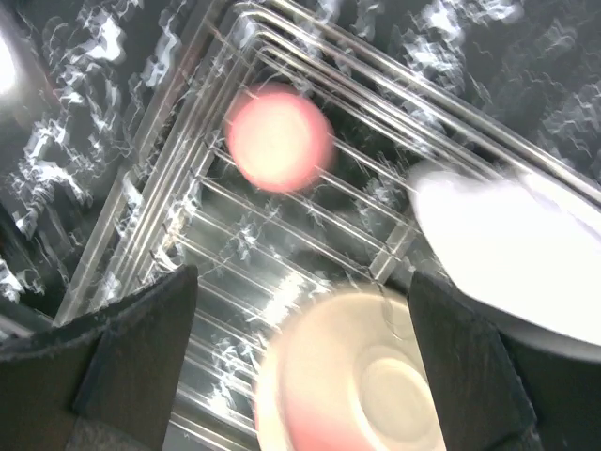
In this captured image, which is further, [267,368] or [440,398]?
[267,368]

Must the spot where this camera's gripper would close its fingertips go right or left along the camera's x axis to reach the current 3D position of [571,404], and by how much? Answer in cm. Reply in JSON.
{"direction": "right", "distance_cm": 4.4}

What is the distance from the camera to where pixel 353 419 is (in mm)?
245

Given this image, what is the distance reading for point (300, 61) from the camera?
0.33m

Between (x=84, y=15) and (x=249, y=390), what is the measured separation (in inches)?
16.06

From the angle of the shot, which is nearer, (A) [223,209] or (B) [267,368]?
(B) [267,368]

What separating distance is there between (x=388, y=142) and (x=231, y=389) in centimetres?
31.2

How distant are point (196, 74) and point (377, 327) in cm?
28.0

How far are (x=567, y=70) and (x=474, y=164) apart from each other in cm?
11.3

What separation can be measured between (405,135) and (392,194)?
0.183 ft

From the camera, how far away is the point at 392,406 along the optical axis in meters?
0.26

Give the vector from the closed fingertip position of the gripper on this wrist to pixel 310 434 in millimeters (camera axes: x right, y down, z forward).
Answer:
(6, 109, 79)

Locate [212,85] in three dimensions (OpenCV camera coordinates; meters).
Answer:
(-0.085, -0.135, 0.342)

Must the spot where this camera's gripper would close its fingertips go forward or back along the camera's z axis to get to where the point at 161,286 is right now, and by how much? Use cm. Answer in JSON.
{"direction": "back", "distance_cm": 2.8}

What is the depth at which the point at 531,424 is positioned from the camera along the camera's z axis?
69mm

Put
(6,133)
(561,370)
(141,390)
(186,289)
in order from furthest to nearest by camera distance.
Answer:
(6,133), (186,289), (141,390), (561,370)

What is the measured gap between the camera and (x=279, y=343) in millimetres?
262

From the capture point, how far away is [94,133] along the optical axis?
356 mm

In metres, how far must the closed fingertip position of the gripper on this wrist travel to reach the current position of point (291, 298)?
0.24

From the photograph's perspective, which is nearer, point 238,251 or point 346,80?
point 346,80

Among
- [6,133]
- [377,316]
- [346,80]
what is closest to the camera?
[377,316]

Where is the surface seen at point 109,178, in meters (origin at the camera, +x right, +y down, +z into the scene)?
(-0.194, -0.051, 0.364)

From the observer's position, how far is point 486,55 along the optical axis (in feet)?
1.08

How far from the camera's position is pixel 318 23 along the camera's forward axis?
327mm

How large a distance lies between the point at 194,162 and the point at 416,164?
0.701 feet

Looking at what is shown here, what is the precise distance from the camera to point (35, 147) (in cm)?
36.1

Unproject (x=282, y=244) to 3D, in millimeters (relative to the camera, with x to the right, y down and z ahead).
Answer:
(-22, 15, 371)
